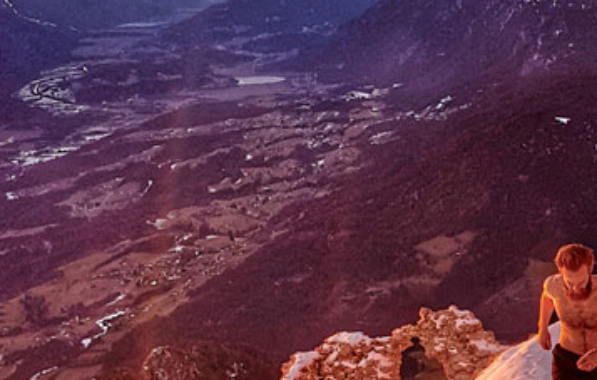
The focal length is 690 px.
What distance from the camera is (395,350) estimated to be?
2834 cm

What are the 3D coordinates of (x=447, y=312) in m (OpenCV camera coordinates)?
(6.27, 5.17, 28.27)

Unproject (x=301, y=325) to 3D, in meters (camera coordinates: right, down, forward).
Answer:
(0.70, 15.66, 79.93)

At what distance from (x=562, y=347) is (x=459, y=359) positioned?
20.3 metres

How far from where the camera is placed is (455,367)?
1032 inches

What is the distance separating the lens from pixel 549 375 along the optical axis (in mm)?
11097

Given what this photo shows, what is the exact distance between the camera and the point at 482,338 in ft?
85.5

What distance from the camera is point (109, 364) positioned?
80.5 metres

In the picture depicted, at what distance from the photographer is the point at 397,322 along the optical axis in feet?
245

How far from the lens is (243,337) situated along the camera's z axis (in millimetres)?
78358

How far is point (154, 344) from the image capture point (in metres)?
82.3

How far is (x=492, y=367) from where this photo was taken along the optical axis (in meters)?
13.5

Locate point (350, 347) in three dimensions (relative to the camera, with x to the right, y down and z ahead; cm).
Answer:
(220, 651, 2829)
